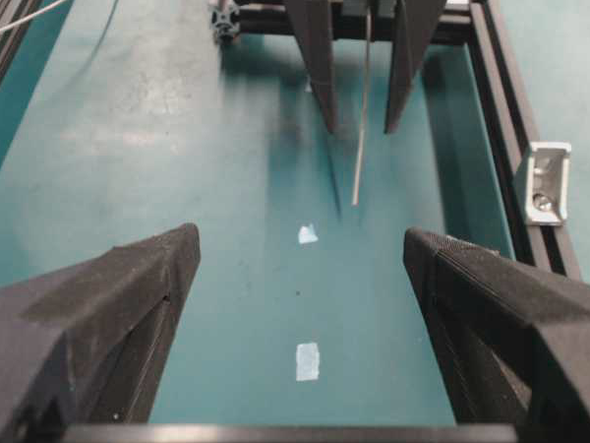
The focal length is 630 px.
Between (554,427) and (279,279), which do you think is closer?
(554,427)

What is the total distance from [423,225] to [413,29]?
110 millimetres

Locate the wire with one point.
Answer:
(362,130)

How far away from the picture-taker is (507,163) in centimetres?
32.3

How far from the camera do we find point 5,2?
39.7cm

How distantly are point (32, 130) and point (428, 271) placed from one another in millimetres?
302

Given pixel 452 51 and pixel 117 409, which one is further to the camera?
pixel 452 51

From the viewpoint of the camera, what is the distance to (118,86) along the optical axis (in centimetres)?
39.9

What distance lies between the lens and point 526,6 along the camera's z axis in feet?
1.563

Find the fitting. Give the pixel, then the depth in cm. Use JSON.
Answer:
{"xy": [544, 182], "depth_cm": 30.2}

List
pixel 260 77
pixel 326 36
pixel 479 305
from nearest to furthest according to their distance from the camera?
1. pixel 479 305
2. pixel 326 36
3. pixel 260 77

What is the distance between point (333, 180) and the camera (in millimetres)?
355

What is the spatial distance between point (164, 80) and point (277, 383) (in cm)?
22.1

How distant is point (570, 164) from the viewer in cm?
37.0

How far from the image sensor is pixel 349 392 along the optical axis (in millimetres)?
276

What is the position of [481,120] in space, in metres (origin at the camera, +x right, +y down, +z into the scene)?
(0.116, -0.063, 0.391)

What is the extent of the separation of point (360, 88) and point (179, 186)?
14.0cm

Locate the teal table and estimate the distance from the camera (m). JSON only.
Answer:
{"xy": [159, 130], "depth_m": 0.375}

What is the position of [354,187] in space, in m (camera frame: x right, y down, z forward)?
(0.033, -0.019, 0.352)

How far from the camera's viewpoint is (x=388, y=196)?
0.349 m
